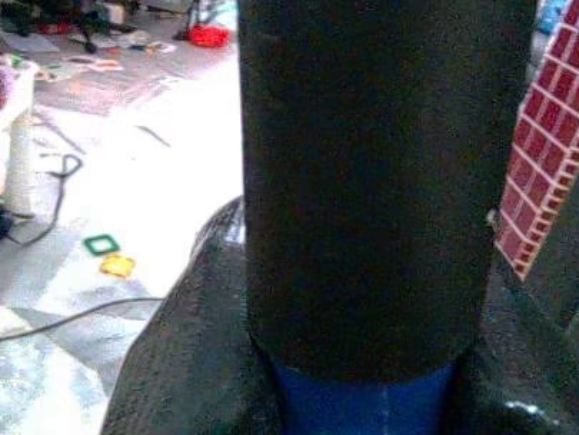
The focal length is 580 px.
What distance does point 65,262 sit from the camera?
53.75 inches

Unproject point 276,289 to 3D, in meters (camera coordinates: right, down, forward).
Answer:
(-0.001, 0.007, 0.058)

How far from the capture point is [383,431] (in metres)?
0.062

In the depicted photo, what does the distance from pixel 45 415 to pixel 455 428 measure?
43.51 inches

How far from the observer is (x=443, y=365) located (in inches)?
2.35

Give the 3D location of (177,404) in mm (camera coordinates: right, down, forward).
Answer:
(-10, 17, 56)

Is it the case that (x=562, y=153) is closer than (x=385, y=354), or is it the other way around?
(x=385, y=354)

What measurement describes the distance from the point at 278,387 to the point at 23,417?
3.619ft

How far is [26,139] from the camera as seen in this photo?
1.353 metres

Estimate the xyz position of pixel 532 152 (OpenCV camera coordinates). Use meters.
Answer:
(0.380, -0.102, 0.899)

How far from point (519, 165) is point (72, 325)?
3.004ft

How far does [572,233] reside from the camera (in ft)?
2.825

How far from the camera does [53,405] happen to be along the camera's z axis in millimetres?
1045

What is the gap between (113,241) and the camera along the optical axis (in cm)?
147.3

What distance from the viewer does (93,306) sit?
4.158ft

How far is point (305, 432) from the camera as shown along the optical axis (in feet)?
0.206

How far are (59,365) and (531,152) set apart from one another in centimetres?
92.6

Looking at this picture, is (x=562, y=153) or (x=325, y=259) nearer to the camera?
(x=325, y=259)
